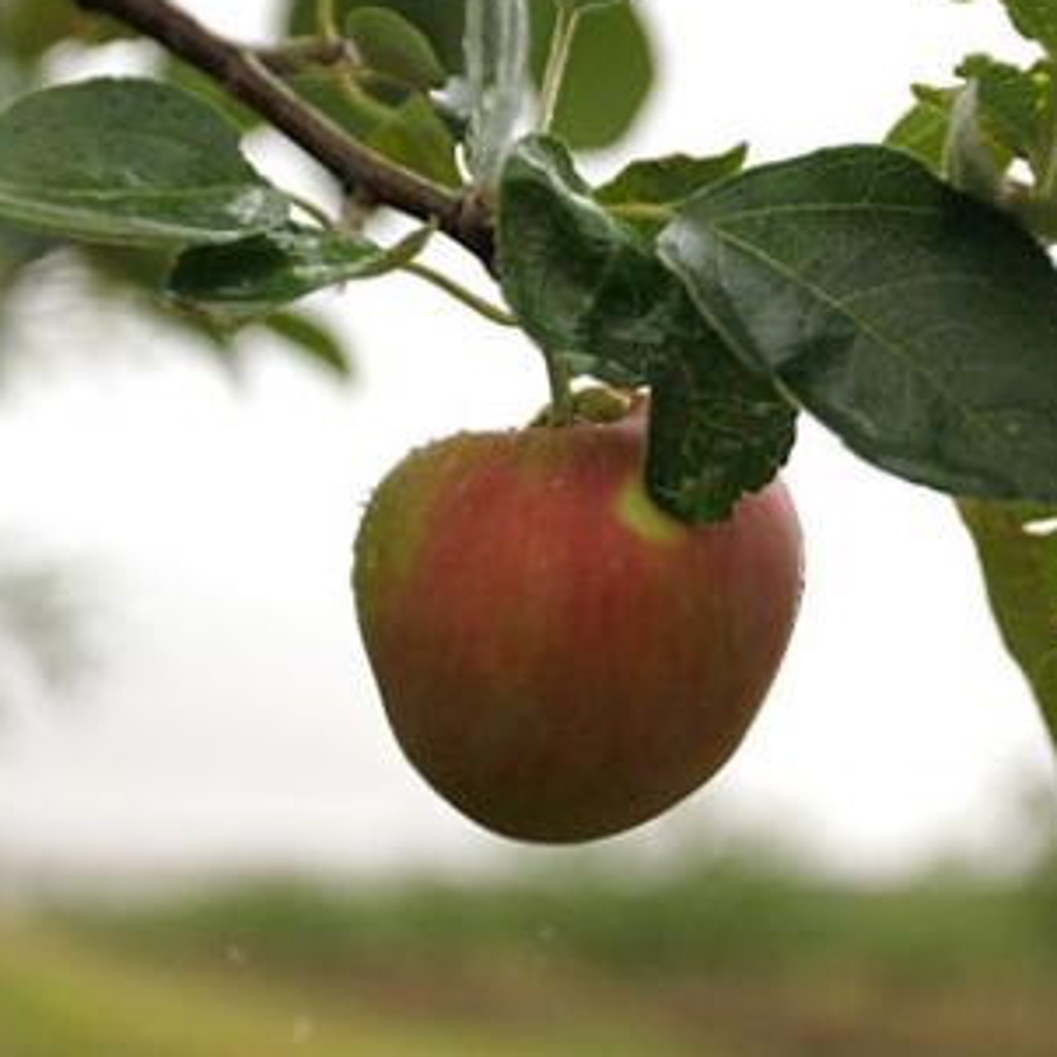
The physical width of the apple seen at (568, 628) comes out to 7.3 cm.
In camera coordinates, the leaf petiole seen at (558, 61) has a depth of 68.8 cm.
